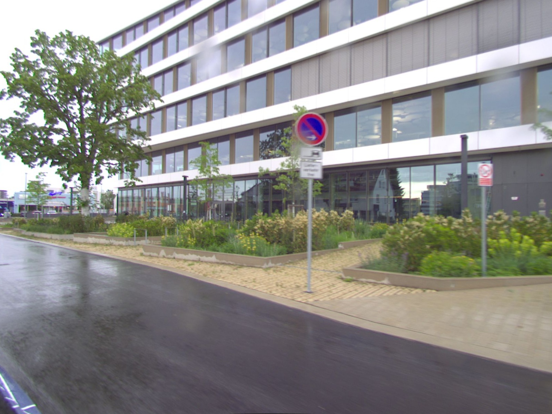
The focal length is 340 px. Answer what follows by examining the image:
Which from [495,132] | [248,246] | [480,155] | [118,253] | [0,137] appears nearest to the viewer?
[248,246]

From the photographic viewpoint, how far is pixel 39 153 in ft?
73.2

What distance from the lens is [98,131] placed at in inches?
920

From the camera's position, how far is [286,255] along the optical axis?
10.6 metres

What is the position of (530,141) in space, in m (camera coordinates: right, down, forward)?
(13.65, -3.41, 18.55)

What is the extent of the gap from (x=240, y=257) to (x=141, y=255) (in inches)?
179

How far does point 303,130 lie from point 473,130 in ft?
61.1

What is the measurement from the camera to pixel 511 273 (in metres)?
6.72

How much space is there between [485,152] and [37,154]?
28.2 metres

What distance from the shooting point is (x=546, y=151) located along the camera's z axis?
63.7 feet

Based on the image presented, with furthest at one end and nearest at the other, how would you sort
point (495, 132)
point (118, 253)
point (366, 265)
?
1. point (495, 132)
2. point (118, 253)
3. point (366, 265)

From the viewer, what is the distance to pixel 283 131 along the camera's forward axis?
249 inches

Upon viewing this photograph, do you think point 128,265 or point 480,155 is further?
point 480,155

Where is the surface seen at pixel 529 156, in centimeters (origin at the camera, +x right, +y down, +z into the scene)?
(1459, -280, 1992)

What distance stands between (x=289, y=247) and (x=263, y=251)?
1702 mm

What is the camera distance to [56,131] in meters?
26.5

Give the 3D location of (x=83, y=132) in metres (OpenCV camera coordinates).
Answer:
(-12.45, -4.63, 22.11)

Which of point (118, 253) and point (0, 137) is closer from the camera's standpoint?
point (118, 253)

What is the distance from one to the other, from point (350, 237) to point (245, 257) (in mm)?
6682

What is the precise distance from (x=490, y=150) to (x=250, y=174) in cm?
1920

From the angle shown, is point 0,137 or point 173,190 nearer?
point 0,137

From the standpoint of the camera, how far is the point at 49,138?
85.2 ft

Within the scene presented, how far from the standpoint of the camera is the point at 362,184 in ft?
19.7
